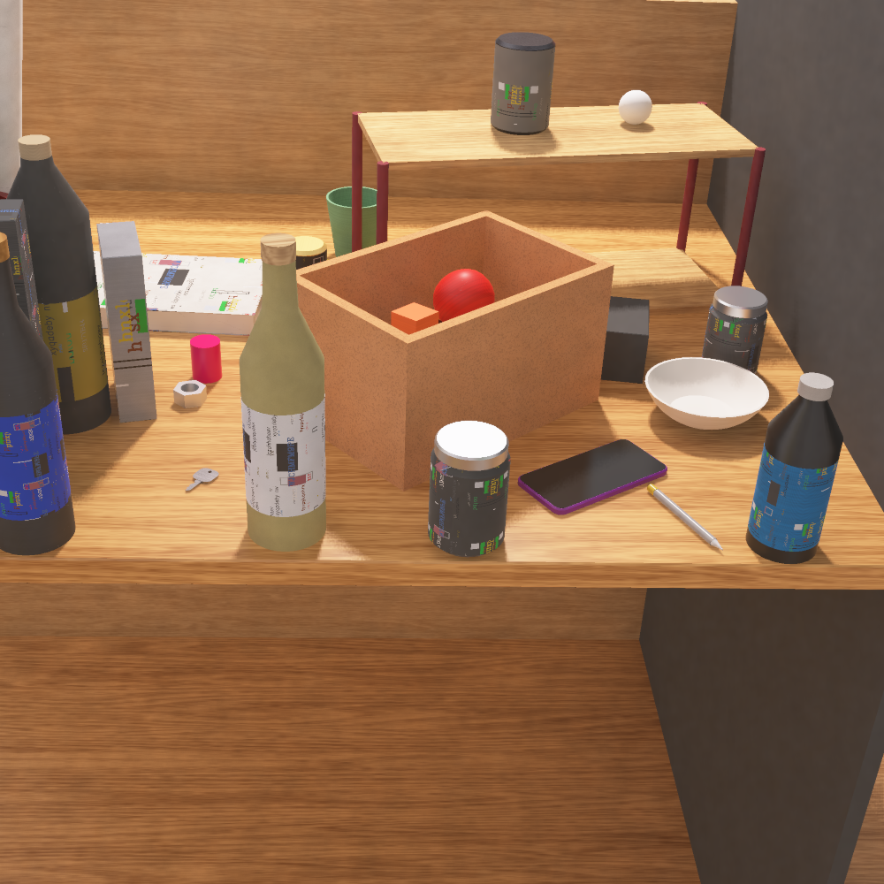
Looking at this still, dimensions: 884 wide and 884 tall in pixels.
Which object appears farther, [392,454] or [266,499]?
[392,454]

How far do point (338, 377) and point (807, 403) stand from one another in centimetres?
47.1

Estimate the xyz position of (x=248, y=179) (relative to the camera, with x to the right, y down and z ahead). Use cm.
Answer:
(-30.0, -40.8, 198.5)

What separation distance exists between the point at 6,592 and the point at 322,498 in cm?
139.4

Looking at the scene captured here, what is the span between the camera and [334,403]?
1.346 meters

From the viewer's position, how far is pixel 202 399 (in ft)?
4.712

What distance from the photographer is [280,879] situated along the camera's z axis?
1.988m

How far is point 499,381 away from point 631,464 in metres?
0.166

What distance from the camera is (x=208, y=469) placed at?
1.320 meters

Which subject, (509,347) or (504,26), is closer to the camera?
(509,347)

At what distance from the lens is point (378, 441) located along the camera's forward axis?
4.293 feet

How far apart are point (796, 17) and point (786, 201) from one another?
0.228 m

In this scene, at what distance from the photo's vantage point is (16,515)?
1167 millimetres

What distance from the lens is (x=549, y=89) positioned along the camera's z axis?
157.9 centimetres

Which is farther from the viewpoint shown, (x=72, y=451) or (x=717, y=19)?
(x=717, y=19)

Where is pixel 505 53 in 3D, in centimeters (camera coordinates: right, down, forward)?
(7.7, -47.1, 154.7)

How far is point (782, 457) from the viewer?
1173 millimetres
